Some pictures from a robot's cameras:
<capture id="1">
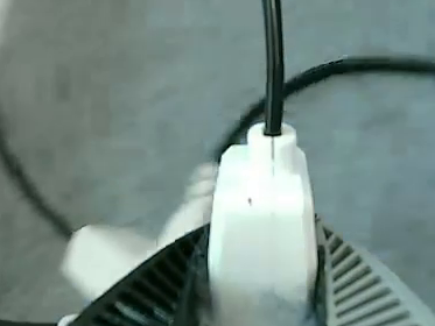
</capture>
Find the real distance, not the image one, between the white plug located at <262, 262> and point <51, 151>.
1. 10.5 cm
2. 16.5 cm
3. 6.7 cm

2

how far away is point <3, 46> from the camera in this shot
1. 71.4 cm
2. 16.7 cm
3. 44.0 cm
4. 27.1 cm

4

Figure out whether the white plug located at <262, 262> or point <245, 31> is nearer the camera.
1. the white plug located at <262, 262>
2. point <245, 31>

1

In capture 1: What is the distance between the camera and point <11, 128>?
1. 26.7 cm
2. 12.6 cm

1

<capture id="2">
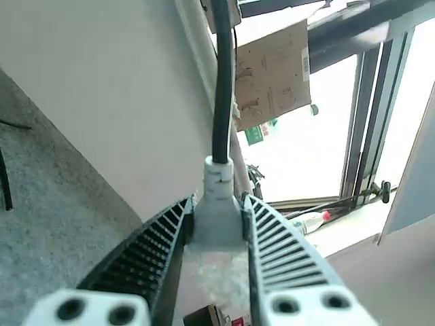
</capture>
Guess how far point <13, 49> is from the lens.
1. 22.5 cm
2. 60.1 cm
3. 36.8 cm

3

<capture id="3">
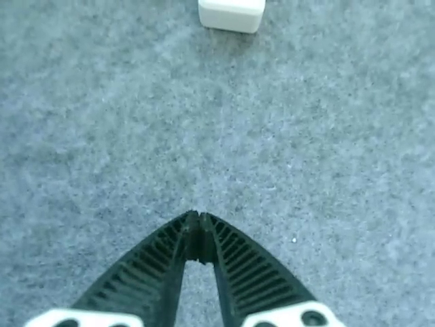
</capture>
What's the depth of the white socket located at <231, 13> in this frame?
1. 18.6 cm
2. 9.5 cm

1

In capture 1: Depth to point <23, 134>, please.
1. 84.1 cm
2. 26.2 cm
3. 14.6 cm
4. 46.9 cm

2

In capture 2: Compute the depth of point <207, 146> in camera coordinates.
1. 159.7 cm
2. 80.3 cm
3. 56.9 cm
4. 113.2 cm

3

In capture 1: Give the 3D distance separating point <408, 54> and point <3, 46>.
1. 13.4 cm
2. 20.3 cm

2

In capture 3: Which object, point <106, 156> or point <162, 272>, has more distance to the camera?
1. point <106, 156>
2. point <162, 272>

1

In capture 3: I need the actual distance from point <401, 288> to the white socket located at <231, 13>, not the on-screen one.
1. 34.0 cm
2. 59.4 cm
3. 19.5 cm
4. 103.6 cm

3

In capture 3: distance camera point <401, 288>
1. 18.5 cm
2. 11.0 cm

1

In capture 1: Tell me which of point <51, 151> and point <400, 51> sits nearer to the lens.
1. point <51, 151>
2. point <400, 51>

2

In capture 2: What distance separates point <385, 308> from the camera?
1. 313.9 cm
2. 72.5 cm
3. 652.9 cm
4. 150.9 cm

4

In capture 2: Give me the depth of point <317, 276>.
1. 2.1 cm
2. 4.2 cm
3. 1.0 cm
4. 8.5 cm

4

